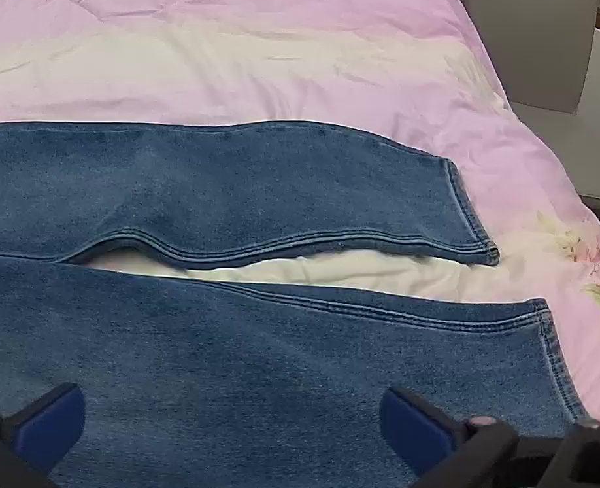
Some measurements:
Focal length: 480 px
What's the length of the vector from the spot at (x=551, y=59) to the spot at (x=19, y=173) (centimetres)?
about 135.3 centimeters

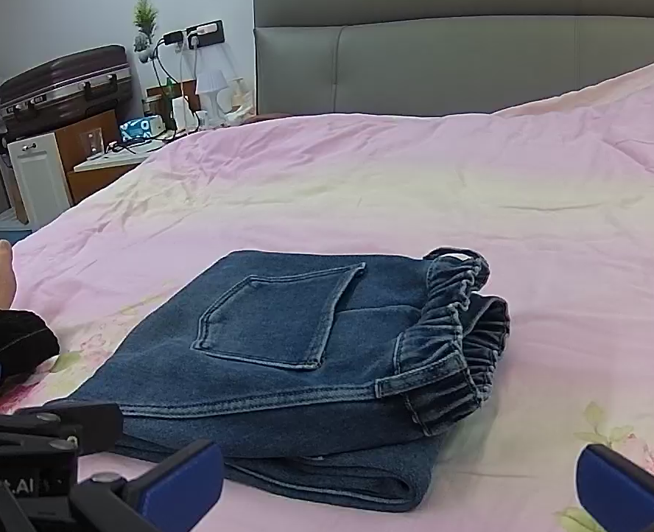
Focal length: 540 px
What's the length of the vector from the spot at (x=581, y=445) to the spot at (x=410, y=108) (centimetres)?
about 110.2 centimeters

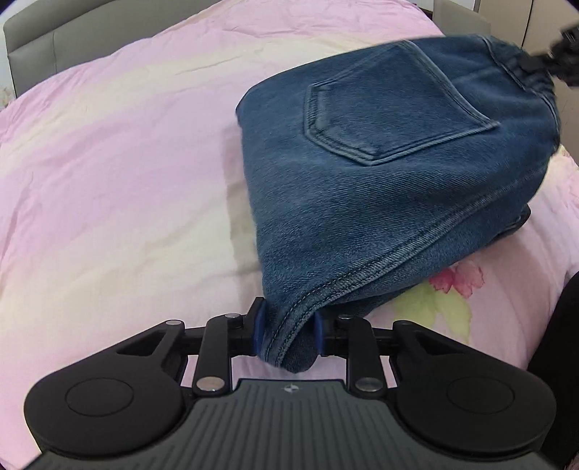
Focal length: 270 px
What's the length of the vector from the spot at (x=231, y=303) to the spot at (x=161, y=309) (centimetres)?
about 5.7 centimeters

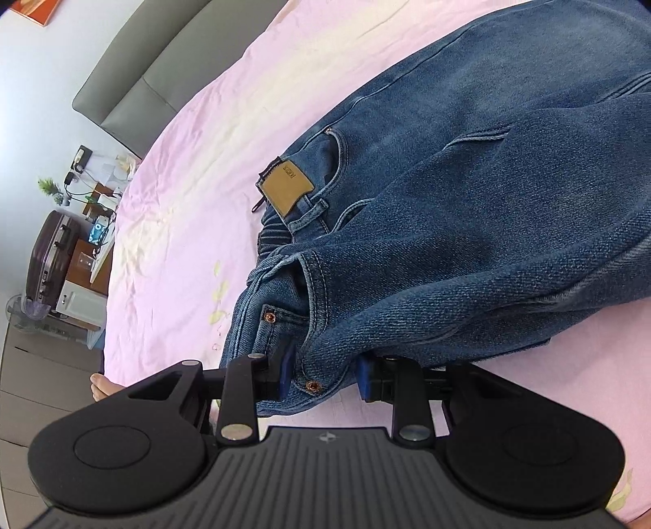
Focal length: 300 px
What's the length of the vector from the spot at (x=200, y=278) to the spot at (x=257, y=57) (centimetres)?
about 56.0 centimeters

